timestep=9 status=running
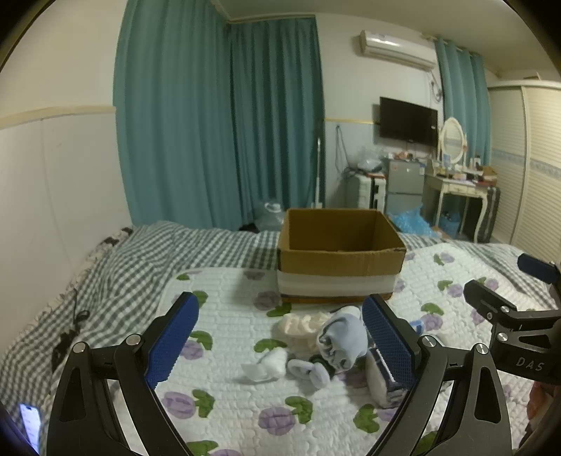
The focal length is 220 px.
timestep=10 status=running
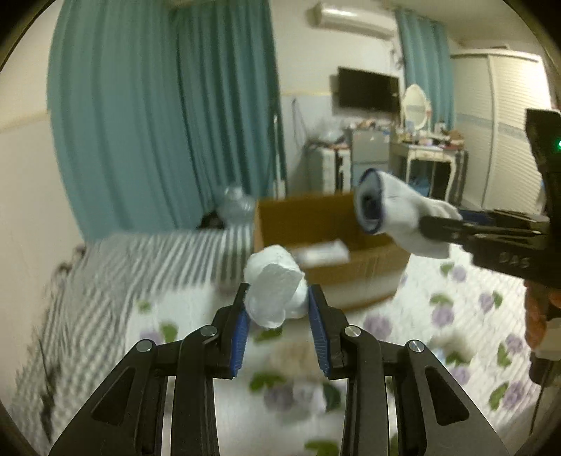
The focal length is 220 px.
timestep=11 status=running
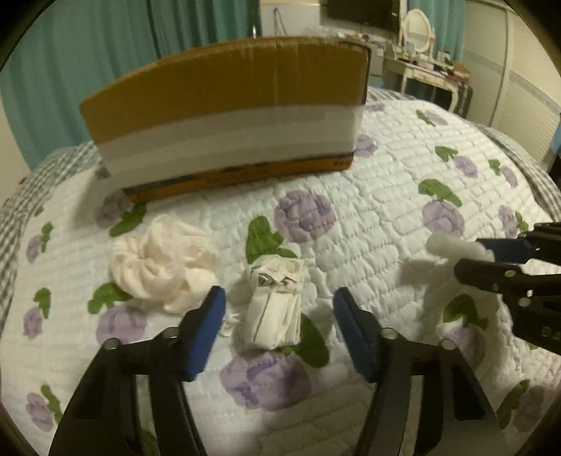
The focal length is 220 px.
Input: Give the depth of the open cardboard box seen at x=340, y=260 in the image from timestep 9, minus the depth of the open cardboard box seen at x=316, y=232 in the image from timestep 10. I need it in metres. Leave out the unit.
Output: -0.11
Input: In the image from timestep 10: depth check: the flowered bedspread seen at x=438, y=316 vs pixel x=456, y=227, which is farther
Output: flowered bedspread seen at x=438, y=316
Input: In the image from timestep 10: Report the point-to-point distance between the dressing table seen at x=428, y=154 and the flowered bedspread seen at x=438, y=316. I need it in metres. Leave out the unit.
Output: 2.03
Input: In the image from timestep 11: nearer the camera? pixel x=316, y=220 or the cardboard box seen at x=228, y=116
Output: cardboard box seen at x=228, y=116
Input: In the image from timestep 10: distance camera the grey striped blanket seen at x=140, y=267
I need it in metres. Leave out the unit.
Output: 0.41
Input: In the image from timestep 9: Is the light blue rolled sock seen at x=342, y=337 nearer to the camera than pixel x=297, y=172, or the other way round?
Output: light blue rolled sock seen at x=342, y=337
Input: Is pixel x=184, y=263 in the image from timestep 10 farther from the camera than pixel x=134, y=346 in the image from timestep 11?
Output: yes
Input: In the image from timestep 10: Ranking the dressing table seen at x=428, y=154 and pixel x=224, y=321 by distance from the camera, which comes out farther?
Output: dressing table seen at x=428, y=154
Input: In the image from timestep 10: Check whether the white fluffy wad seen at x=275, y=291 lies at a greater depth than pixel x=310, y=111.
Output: no
